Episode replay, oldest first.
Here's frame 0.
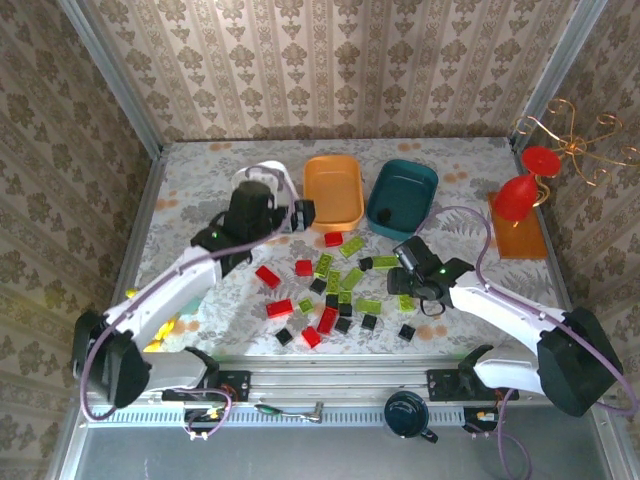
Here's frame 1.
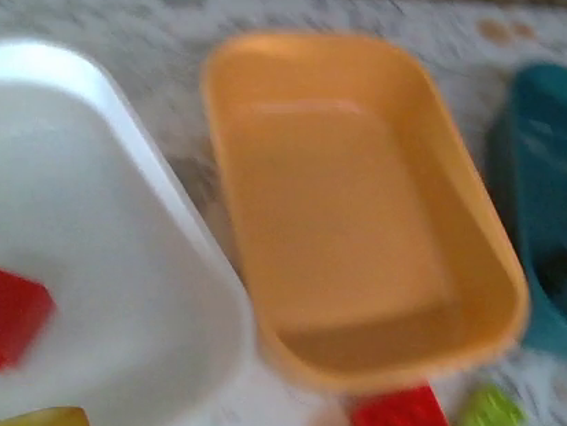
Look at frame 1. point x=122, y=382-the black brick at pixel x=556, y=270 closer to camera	point x=122, y=382
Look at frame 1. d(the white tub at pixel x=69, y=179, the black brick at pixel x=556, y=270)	329 millimetres
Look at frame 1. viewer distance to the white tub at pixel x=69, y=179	355 millimetres
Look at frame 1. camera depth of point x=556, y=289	357 millimetres
